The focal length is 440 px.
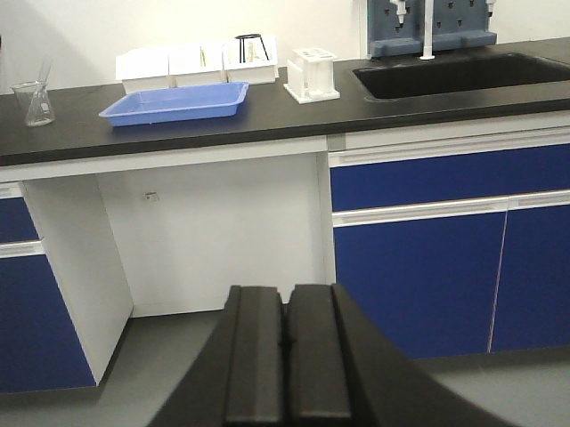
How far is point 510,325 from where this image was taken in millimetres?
1115

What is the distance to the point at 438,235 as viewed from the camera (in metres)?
1.01

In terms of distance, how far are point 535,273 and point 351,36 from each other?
37.16 inches

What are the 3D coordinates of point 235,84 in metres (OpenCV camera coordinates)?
(-0.128, -0.312, 1.190)

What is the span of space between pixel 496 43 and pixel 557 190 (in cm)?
78.1

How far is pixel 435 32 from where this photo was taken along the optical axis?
148.4 cm

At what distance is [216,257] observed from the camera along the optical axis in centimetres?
145.9

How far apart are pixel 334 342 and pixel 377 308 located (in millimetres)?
1060

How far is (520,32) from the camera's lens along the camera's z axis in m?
1.53

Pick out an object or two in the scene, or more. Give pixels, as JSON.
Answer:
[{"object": "tube", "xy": [44, 70]}]

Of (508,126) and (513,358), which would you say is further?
(513,358)

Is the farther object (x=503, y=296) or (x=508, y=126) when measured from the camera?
(x=503, y=296)

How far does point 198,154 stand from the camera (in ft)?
3.01

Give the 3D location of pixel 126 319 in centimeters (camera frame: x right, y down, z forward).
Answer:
(-52.1, 39.8, 147.0)

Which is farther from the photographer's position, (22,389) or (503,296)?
(22,389)

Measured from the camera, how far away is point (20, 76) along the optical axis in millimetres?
1566

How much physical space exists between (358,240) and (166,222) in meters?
0.66

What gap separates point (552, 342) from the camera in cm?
113.7
